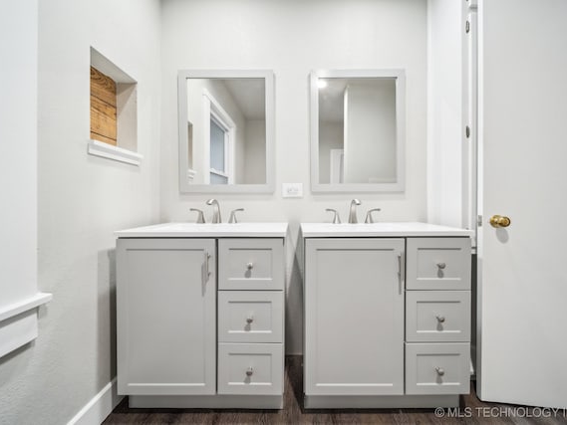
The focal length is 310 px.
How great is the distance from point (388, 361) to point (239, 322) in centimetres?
69

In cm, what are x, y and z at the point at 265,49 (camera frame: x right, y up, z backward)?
(-11, 105, -197)

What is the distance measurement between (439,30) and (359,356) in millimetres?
1897

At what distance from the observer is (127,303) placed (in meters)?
1.39

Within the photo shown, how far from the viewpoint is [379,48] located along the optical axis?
1.94m

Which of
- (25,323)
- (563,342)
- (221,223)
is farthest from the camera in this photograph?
(221,223)

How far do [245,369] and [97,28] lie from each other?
165 cm

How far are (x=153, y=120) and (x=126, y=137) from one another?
0.90ft

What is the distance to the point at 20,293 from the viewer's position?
3.22 ft

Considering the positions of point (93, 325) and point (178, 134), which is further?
point (178, 134)

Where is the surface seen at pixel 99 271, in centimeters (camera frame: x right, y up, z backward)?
(-82, -26, -140)

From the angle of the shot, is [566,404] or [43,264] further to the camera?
[566,404]

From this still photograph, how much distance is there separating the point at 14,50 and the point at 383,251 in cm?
148

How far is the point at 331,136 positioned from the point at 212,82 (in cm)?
84

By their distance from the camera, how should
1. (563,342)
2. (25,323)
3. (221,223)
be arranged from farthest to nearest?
(221,223)
(563,342)
(25,323)

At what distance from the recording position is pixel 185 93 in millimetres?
1987

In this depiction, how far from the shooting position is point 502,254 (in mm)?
1401

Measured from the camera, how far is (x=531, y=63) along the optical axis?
137 cm

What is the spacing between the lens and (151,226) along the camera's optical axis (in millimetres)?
1715

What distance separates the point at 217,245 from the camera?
1.39 meters

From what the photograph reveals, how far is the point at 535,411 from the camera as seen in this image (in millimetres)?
1368

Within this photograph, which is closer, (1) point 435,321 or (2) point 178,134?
(1) point 435,321

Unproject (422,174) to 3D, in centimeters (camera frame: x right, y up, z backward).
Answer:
(90, 25, -195)
